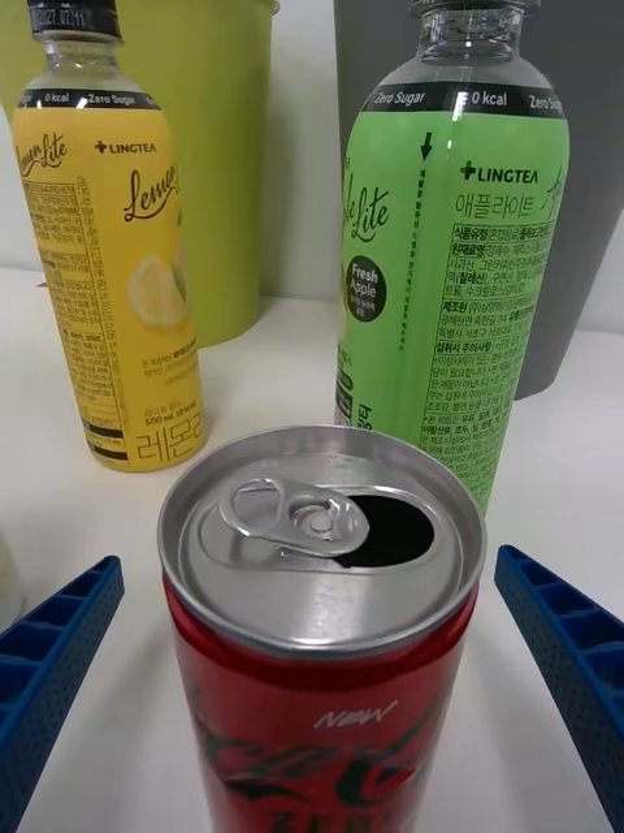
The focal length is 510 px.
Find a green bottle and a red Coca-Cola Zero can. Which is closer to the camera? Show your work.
Green bottle: at (454, 189), depth ≈ 12.6 cm
Red Coca-Cola Zero can: at (321, 620), depth ≈ 6.7 cm
Comparison: 6.7 < 12.6
Closer to the camera: red Coca-Cola Zero can
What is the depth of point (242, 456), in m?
0.097
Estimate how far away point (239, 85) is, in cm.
32.8
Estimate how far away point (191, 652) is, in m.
0.073
